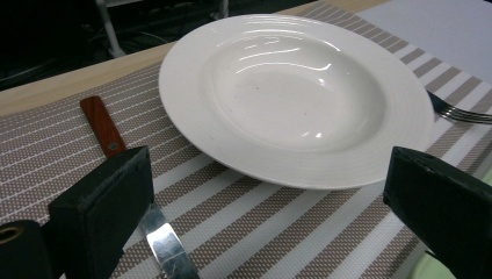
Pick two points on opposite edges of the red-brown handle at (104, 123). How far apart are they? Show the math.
Actual span ≈ 1.4 cm
Edges: (93, 130), (111, 120)
Apparent span = sqrt((111 - 93)^2 + (130 - 120)^2) = 21 px
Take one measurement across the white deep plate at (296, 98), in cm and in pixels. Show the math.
Actual span ≈ 19.9 cm
Edges: (159, 72), (432, 131)
Apparent span = sqrt((432 - 159)^2 + (131 - 72)^2) = 279 px
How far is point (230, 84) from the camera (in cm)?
22.9
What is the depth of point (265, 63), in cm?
25.0
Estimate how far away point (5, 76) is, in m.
1.12
